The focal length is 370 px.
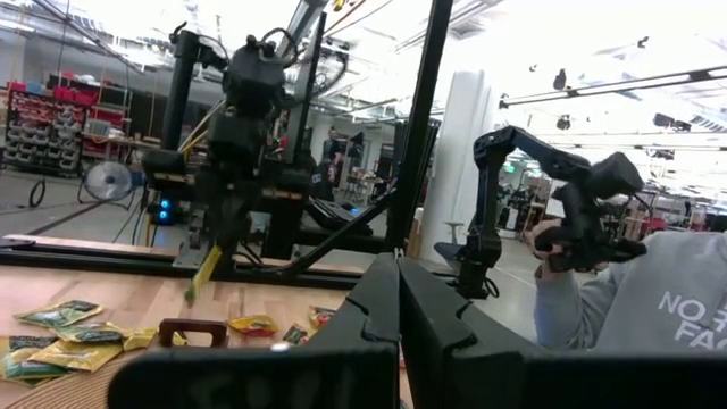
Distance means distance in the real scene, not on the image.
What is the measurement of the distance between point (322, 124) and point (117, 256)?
4150 millimetres

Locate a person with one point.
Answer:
[636, 297]

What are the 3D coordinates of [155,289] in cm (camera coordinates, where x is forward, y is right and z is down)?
(61.2, -35.5, 13.7)

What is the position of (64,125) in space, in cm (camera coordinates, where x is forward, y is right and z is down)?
(398.0, -331.0, -89.9)

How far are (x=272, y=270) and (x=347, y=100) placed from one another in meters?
4.339

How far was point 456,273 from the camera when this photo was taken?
0.937 metres

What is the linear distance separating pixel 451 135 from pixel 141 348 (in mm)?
3316

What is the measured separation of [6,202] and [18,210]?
207 millimetres

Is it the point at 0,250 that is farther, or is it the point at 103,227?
the point at 103,227

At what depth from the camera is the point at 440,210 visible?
3507 mm

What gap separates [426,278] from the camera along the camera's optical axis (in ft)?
0.290

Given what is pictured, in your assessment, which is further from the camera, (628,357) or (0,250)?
(0,250)

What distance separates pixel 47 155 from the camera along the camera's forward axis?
3.905 metres

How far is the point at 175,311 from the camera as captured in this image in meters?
0.553

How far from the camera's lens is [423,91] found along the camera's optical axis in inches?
29.95

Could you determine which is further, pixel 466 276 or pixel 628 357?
pixel 466 276

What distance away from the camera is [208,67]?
1.016m

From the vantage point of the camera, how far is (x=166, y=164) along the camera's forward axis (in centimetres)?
40.8
